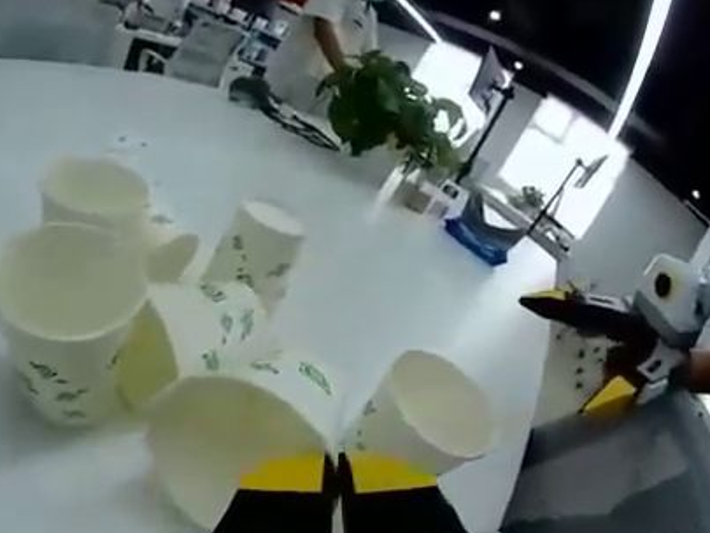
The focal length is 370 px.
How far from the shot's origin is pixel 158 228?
228 millimetres

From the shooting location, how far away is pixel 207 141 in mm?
606

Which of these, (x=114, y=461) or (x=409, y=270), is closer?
(x=114, y=461)

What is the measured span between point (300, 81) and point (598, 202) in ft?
15.398

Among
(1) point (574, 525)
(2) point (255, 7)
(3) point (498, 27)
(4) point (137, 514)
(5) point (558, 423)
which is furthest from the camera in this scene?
(3) point (498, 27)

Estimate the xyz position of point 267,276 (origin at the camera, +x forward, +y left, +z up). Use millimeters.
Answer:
(256, 62, -7)

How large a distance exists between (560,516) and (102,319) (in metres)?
0.385

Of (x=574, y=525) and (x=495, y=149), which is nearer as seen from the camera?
(x=574, y=525)

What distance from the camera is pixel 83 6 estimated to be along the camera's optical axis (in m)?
0.652

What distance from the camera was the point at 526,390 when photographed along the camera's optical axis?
0.429 meters

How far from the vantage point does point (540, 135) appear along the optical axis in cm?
471.7

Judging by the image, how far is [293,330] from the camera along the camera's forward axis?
306mm

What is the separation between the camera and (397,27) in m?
5.540

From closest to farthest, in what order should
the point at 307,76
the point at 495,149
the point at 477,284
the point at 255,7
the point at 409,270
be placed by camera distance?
the point at 409,270, the point at 477,284, the point at 307,76, the point at 255,7, the point at 495,149

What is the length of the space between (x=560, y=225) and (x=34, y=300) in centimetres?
356.7

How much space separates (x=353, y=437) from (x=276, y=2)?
452.6cm

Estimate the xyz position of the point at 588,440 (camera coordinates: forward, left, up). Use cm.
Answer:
(30.0, -24.7, -17.8)

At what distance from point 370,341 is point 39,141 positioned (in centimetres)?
47.4

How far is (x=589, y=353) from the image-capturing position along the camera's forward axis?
362.7cm

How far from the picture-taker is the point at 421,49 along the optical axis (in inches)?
212.41

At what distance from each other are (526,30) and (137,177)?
5216 millimetres

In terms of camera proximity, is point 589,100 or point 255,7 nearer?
point 255,7

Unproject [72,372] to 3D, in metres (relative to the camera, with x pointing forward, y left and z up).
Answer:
(0.111, 0.111, -0.042)
